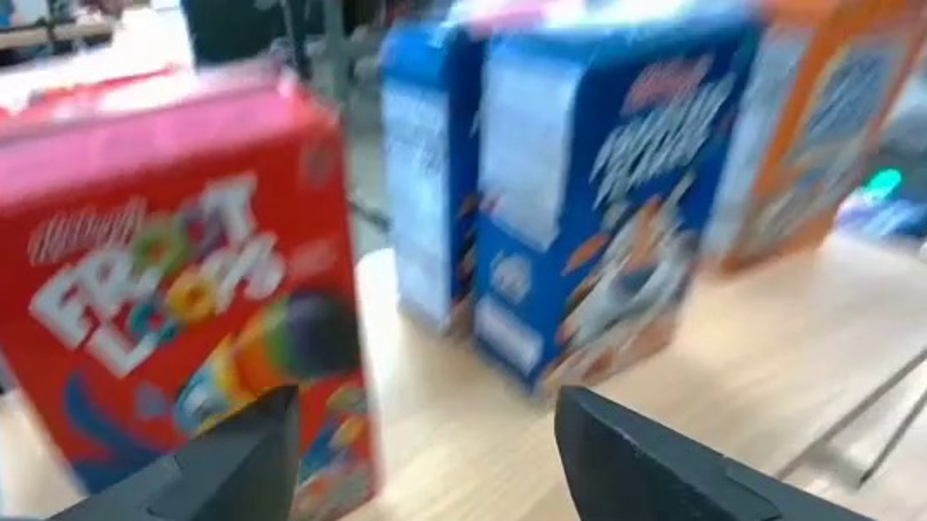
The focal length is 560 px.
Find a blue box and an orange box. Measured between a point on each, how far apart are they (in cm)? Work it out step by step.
Blue box: at (613, 92), depth ≈ 14.4 cm
Orange box: at (843, 45), depth ≈ 20.6 cm
Offset in the image plane ≈ 12.0 cm
Depth offset = 20.6 − 14.4 = 6.2 cm
Straight-line distance = √(offset in the image plane² + depth offset²) = √(12.0² + 6.2²) = 13.5 cm
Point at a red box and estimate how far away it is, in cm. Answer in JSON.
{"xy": [130, 230], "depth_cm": 10.3}
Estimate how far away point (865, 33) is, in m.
0.208
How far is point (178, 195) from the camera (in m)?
0.104
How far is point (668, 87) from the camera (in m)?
0.153
